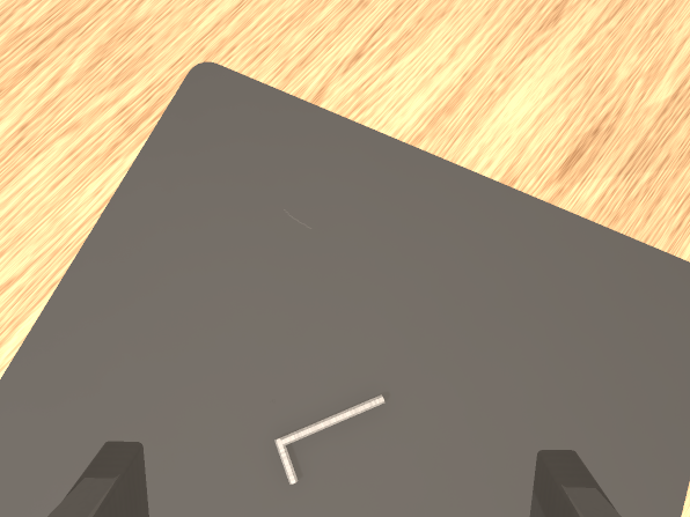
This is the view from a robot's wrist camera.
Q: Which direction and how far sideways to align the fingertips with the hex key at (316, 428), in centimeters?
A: 1.3 cm left
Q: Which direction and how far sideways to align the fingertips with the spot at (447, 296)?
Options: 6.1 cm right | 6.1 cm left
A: 6.1 cm right
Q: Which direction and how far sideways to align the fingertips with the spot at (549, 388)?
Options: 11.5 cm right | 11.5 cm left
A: 11.5 cm right
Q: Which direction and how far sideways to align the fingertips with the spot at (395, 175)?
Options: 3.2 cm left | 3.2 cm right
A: 3.2 cm right
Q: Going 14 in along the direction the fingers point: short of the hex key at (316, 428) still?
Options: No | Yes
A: No
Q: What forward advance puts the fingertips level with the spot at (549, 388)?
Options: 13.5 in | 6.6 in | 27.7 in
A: 6.6 in
